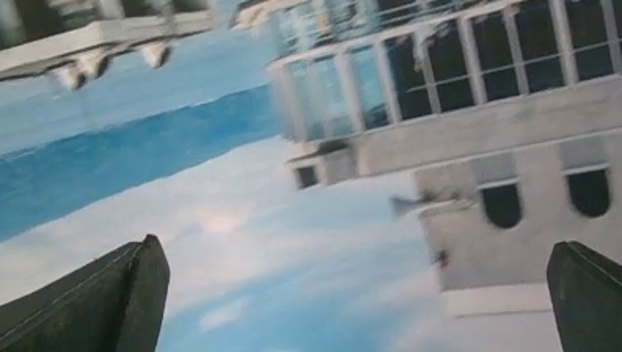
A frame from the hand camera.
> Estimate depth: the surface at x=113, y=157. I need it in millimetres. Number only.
291
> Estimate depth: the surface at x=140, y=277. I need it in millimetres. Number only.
136
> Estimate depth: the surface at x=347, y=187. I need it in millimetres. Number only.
267
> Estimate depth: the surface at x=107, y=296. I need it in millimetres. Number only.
119
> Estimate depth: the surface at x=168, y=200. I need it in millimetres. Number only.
290
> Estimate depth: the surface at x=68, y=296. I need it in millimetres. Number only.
110
